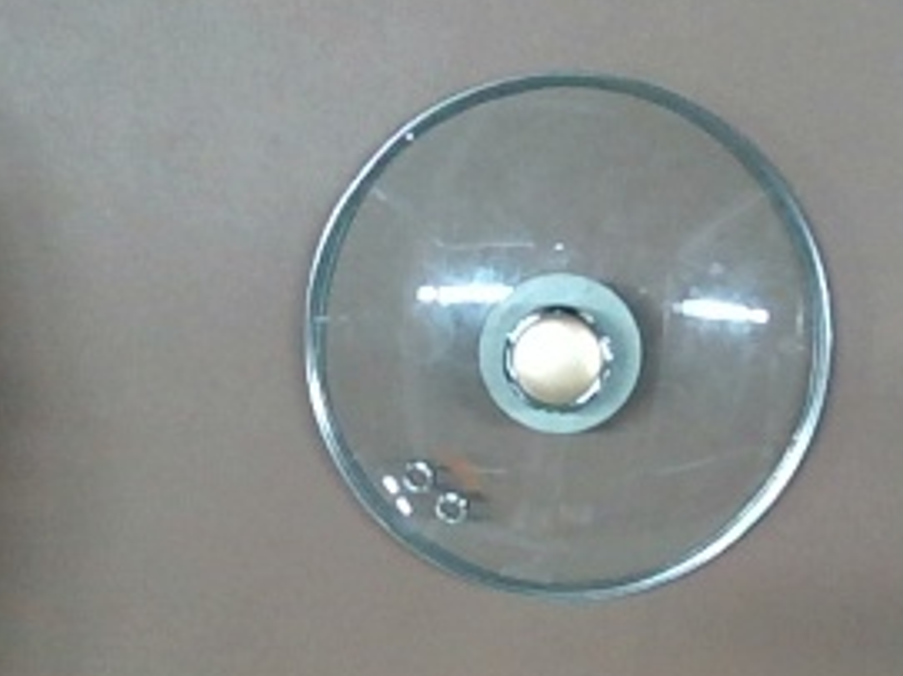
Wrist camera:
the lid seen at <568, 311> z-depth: 55.5 cm
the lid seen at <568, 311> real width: 23.9 cm
